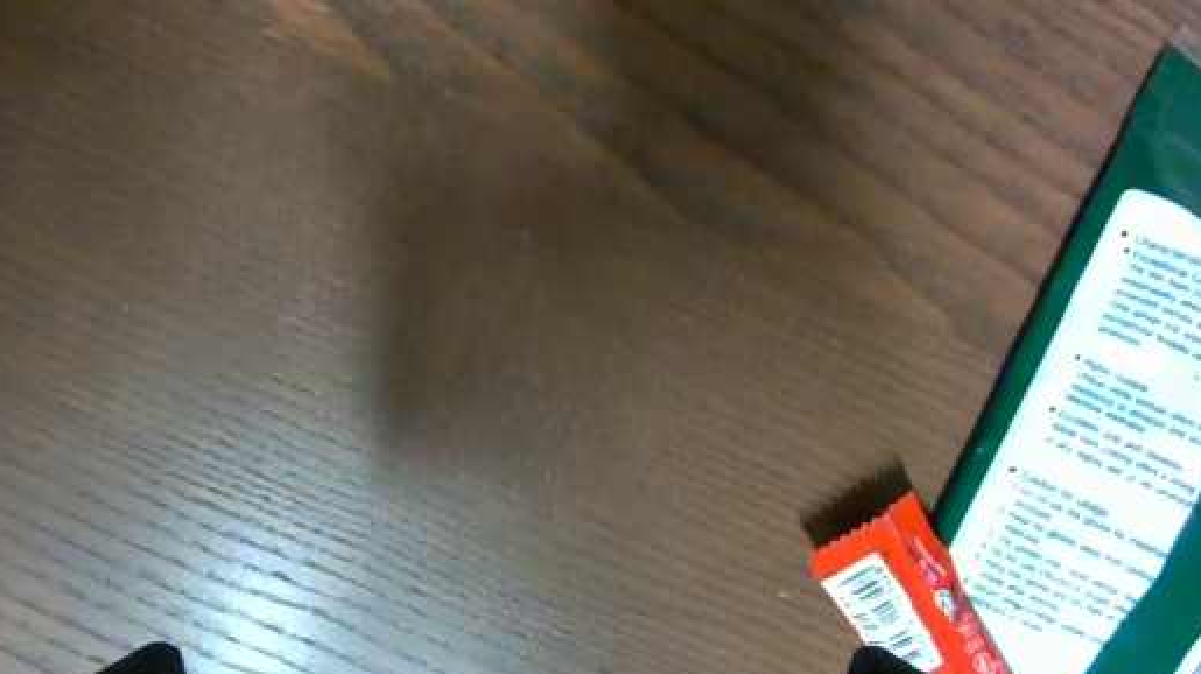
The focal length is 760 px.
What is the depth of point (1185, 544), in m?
0.197
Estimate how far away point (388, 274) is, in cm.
19.2
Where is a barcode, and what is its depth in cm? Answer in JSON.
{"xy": [866, 593], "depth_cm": 19.2}
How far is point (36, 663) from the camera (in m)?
0.196
